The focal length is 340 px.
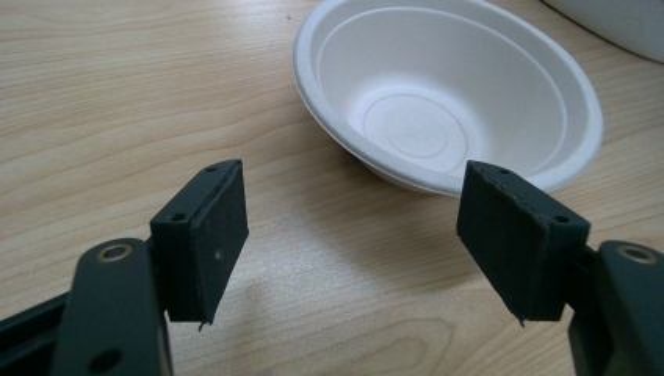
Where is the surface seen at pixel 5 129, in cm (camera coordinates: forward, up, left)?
(15.6, 2.7, 15.1)

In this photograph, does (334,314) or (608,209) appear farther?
(608,209)

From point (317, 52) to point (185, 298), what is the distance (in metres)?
0.118

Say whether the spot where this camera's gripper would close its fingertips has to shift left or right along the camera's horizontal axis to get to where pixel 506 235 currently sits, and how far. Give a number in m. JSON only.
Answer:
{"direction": "right", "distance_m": 0.038}

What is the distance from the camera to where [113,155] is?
0.156 meters

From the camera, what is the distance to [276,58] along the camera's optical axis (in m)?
0.205

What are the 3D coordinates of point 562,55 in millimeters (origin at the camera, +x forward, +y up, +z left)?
(163, 64, -112)

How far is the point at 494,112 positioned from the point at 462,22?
52 millimetres

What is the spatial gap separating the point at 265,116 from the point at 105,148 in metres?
0.076

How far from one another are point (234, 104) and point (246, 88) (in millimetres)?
14

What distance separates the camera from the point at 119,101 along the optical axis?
0.173 meters

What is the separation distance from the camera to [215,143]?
166 millimetres

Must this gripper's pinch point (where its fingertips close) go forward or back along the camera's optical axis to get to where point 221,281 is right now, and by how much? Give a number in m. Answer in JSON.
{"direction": "back", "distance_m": 0.022}

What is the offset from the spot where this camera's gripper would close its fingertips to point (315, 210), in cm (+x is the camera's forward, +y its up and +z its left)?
(4.6, -1.5, 1.2)

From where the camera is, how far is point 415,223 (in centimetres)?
15.6

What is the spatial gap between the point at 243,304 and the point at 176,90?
0.121 meters

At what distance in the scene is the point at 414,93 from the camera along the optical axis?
0.656ft

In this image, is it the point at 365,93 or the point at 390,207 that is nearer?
the point at 390,207

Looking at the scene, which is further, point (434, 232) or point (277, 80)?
point (277, 80)

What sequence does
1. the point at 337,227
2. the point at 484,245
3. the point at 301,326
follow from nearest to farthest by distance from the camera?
the point at 484,245 → the point at 301,326 → the point at 337,227

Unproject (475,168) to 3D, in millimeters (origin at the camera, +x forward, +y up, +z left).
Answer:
(96, 6, -40)

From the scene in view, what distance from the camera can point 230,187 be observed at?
3.59 inches

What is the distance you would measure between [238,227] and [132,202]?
0.075 m

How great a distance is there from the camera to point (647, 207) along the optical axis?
178mm

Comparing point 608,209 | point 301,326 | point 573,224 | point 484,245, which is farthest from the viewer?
point 608,209

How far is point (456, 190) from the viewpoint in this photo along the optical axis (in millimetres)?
102

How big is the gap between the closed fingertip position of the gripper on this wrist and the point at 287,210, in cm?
5.3
